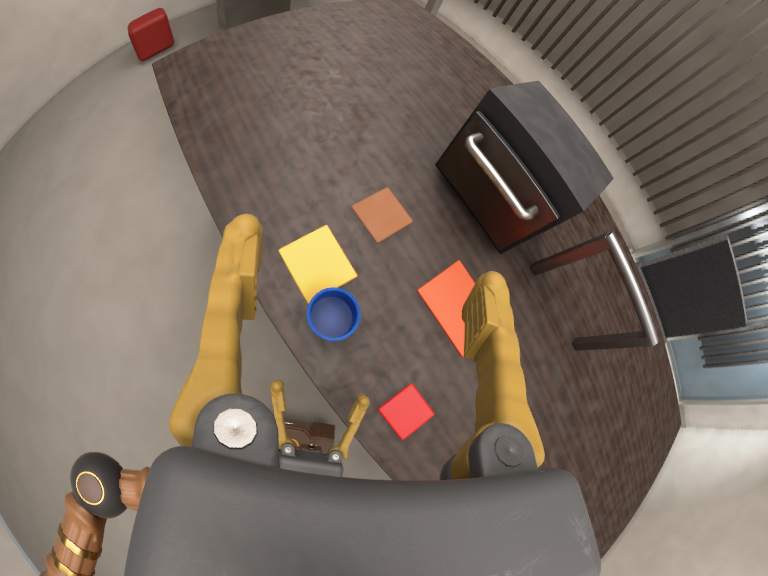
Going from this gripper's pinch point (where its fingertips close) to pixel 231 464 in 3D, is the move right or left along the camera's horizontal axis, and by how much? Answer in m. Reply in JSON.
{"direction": "left", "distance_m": 0.018}

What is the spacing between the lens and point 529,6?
115.1 cm

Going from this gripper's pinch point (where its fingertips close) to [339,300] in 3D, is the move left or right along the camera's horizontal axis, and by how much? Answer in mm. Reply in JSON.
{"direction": "left", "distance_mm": 63}

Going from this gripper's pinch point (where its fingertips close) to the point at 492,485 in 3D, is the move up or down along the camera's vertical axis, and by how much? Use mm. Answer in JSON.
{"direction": "down", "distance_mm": 46}

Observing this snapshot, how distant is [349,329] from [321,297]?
63 millimetres

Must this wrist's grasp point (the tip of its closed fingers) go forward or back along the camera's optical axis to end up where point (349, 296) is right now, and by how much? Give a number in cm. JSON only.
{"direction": "forward", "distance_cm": 26.0}

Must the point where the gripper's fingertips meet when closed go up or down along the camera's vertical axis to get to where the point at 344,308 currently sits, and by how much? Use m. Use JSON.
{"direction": "down", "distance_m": 0.041}

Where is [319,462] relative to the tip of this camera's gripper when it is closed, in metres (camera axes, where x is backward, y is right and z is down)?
(-0.194, -0.078, 0.237)

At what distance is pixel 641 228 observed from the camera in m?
1.636

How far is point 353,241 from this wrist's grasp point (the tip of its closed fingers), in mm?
349

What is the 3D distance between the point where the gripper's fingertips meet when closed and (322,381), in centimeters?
33.5

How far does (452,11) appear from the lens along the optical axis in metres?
1.736

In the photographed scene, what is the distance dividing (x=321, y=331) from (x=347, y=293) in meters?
0.083

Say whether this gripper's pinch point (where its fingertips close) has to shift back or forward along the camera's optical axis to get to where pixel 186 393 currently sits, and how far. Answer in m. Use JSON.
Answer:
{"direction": "back", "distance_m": 0.083}

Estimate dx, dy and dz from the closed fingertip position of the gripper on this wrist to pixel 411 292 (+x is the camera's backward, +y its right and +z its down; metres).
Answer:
(-0.346, 0.051, 0.017)

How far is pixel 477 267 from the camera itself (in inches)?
20.52

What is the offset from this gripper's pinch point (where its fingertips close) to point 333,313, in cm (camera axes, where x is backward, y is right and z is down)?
(-30.7, -7.1, 4.9)

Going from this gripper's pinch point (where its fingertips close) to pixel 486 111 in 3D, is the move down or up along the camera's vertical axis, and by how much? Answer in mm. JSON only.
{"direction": "up", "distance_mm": 255}

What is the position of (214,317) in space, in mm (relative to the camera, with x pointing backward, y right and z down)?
(-73, -48, 8)

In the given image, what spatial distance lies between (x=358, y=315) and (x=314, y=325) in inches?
3.29
